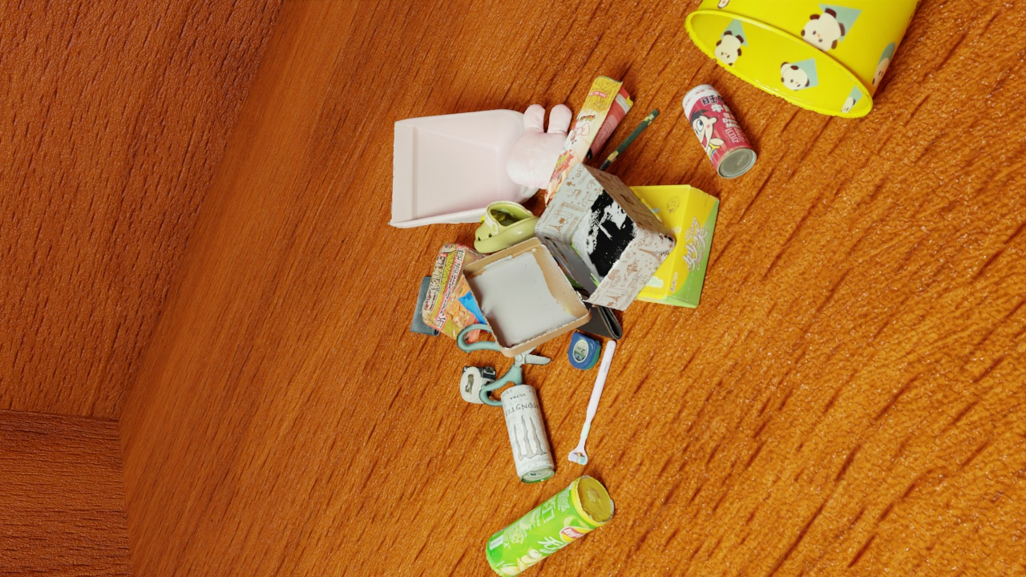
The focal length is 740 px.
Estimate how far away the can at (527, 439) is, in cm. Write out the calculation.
Edge pixels: (515, 385), (538, 481)
Real span across the line of sight ≈ 15.6 cm
Apparent span = √((538 − 515)² + (481 − 385)²) = 99 px
Depth = focal length × real span ÷ apparent span = 740 × 15.6 ÷ 99 = 116.6 cm
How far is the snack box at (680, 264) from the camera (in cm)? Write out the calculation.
Edge pixels: (674, 185), (674, 305)
Real span across the line of sight ≈ 17.3 cm
Apparent span = 305 − 185 = 120 px
Depth = focal length × real span ÷ apparent span = 740 × 17.3 ÷ 120 = 106.7 cm
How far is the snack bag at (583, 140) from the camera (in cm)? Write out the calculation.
Edge pixels: (608, 77), (546, 204)
Real span across the line of sight ≈ 22.2 cm
Apparent span = √((608 − 546)² + (204 − 77)²) = 141 px
Depth = focal length × real span ÷ apparent span = 740 × 22.2 ÷ 141 = 116.5 cm
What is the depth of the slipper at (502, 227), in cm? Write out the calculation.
Edge pixels: (475, 231), (534, 231)
Real span across the line of sight ≈ 9.9 cm
Apparent span = 534 − 475 = 59 px
Depth = focal length × real span ÷ apparent span = 740 × 9.9 ÷ 59 = 124.2 cm
